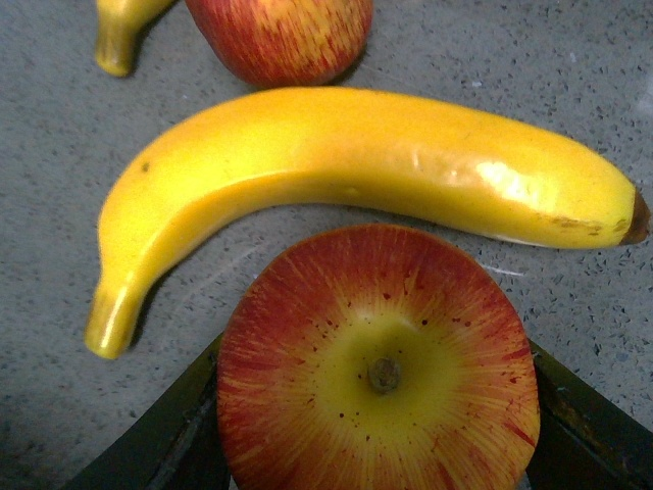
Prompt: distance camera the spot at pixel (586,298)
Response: approximately 143 mm

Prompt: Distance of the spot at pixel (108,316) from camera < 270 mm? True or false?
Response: true

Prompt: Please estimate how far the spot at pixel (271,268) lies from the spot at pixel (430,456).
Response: approximately 42 mm

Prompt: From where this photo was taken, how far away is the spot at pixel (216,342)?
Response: approximately 81 mm

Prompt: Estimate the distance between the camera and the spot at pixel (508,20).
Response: approximately 177 mm

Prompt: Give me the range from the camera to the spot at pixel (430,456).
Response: approximately 65 mm

